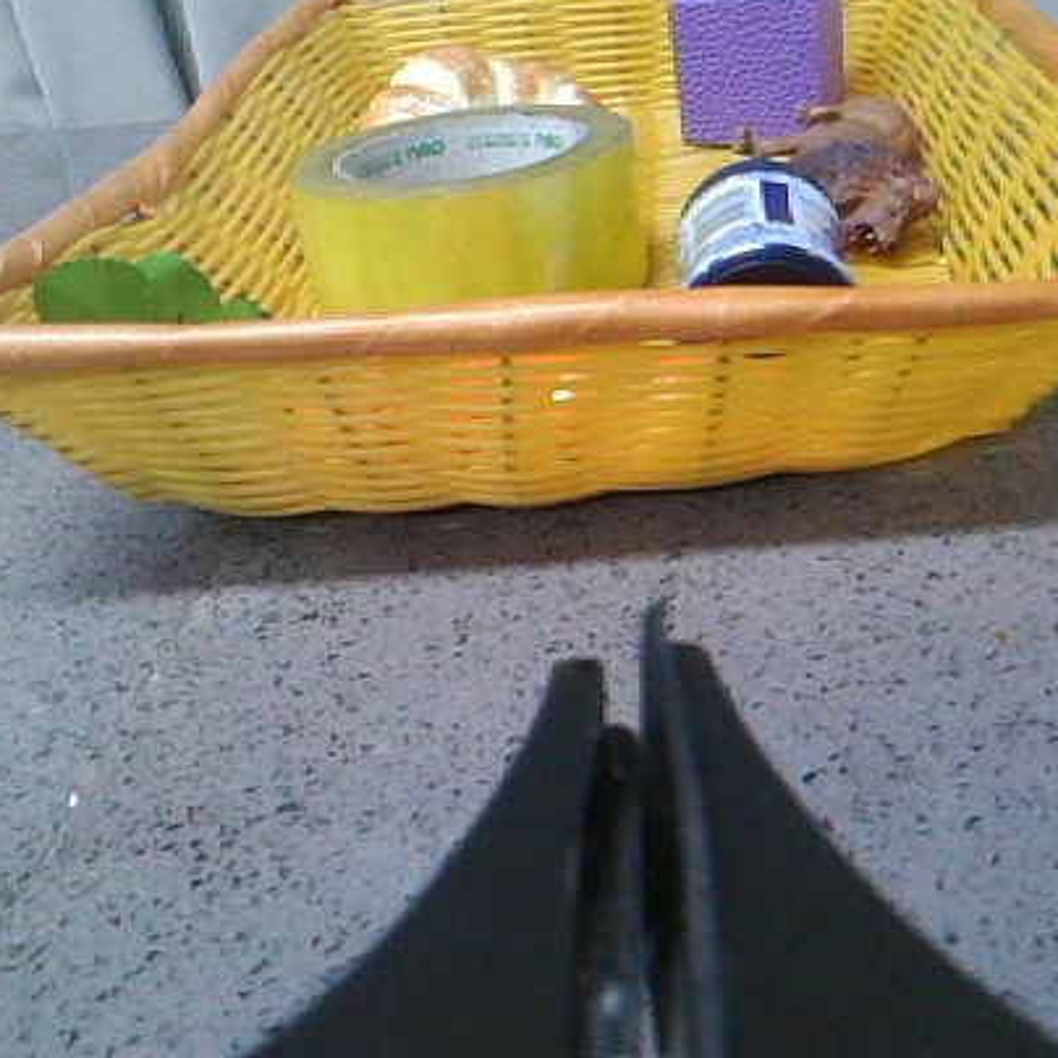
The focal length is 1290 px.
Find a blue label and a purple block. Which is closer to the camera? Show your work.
Blue label: pixel (763, 231), depth: about 31.6 cm
Purple block: pixel (758, 43), depth: about 50.7 cm
Depths: 31.6 < 50.7
Answer: blue label
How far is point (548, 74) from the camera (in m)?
0.517
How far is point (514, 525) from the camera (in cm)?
31.0
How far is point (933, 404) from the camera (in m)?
0.285
